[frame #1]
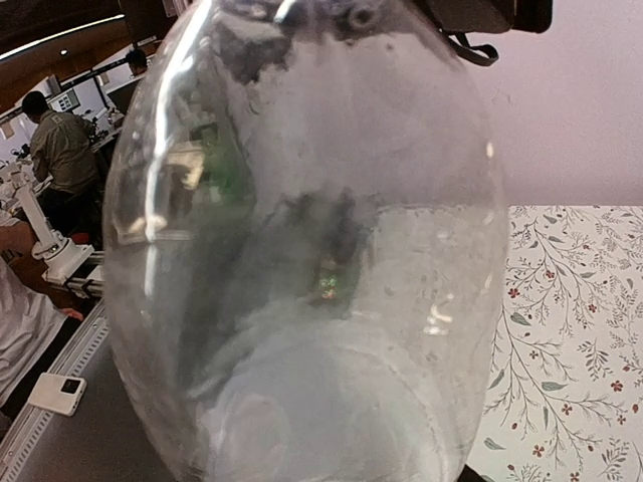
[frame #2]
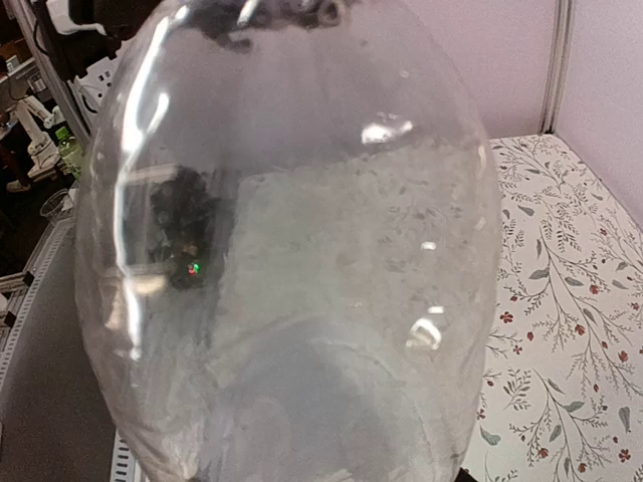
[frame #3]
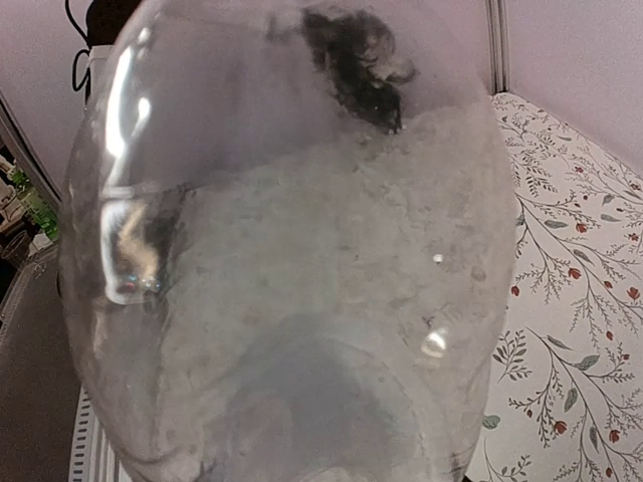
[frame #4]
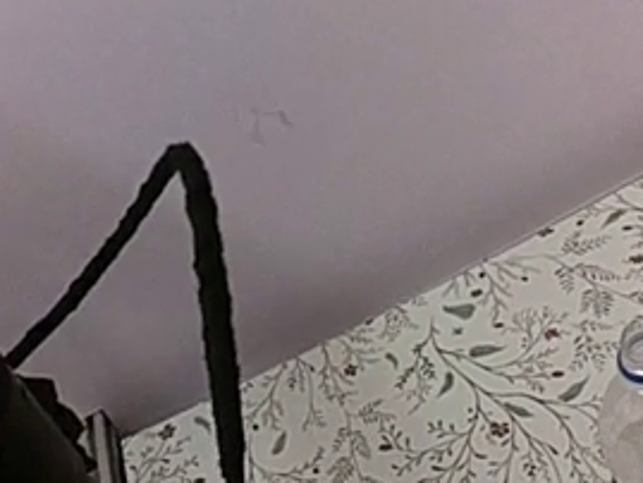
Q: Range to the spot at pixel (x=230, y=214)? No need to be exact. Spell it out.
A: seventy-five centimetres
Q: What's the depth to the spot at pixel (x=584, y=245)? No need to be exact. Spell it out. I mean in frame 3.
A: thirty-one centimetres
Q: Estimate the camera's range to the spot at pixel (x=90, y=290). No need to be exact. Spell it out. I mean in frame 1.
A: seventy-one centimetres
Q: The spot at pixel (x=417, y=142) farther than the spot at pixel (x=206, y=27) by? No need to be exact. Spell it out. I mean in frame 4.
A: eleven centimetres
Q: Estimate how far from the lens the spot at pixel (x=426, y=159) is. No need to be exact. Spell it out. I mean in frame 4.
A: seventy-eight centimetres
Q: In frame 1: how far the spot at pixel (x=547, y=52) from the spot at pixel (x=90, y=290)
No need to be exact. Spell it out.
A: one hundred ten centimetres
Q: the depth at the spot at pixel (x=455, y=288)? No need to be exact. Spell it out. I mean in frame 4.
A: seventy-seven centimetres
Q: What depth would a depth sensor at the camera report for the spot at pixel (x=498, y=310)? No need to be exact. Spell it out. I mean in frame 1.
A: forty-three centimetres
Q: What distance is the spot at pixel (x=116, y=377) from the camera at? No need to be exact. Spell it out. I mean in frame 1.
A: forty-nine centimetres
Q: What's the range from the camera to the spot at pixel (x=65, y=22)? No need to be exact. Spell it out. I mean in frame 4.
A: sixty-two centimetres
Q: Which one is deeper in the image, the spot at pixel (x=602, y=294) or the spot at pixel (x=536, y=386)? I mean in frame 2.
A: the spot at pixel (x=602, y=294)
